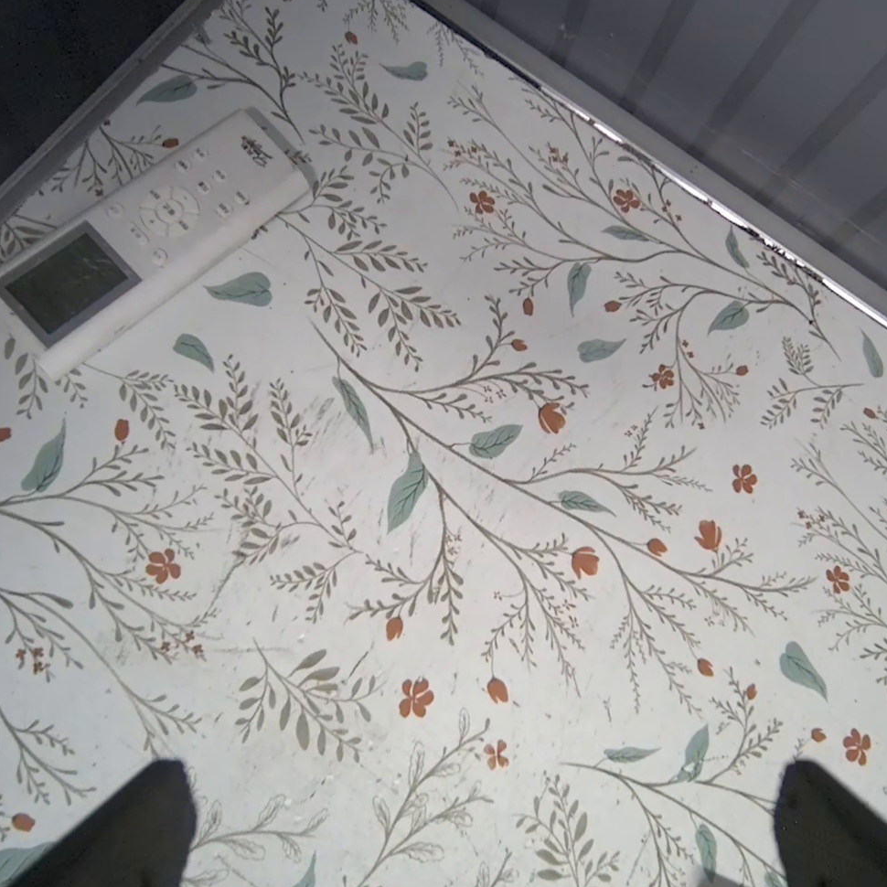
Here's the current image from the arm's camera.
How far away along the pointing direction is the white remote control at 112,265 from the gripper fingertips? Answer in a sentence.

Counting only the direction the gripper points, the white remote control at 112,265 is ahead of the jaw tips by 23.2 centimetres.

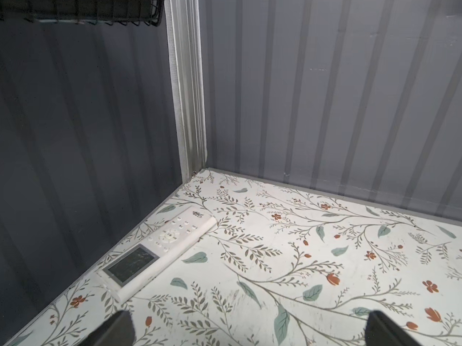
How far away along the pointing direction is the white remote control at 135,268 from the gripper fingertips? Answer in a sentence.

Counting only the direction the gripper points, the white remote control at 135,268 is ahead of the jaw tips by 14.8 centimetres.

